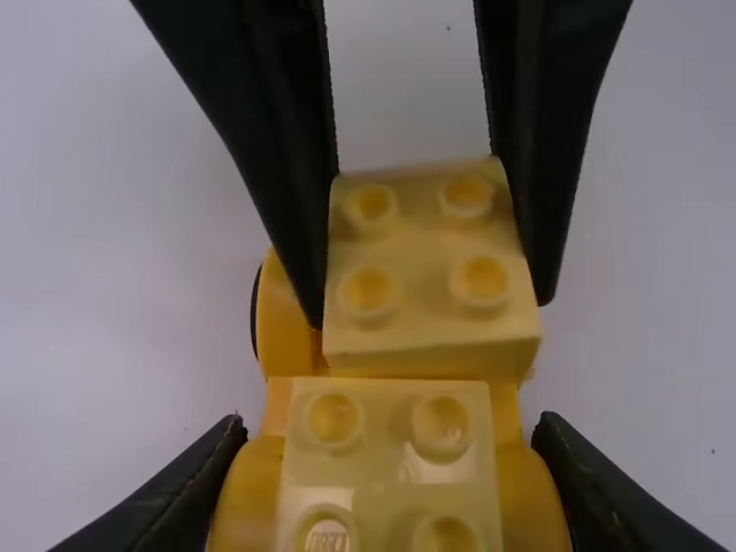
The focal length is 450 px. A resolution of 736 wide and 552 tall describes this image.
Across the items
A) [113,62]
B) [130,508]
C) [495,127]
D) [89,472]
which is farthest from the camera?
[113,62]

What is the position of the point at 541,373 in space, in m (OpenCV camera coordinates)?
(0.041, 0.023, 0.112)

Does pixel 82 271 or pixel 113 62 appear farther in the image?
pixel 113 62

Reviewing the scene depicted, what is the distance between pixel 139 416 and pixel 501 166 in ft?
0.351

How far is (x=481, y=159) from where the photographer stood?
0.268 ft

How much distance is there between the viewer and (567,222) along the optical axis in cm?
6.9

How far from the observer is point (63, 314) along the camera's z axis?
0.439ft

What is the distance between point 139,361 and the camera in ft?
0.406

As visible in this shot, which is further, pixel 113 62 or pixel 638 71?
pixel 113 62

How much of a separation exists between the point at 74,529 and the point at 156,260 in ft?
0.244

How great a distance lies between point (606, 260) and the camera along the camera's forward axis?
0.417 feet

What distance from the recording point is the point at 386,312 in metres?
0.068

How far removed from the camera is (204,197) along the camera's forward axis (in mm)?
153

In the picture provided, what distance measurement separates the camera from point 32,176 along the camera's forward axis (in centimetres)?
16.7

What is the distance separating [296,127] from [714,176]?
13.9 cm

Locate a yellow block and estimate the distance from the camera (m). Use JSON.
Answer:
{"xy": [427, 245], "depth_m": 0.074}

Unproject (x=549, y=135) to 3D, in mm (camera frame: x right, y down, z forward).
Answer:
(23, -20, 61)
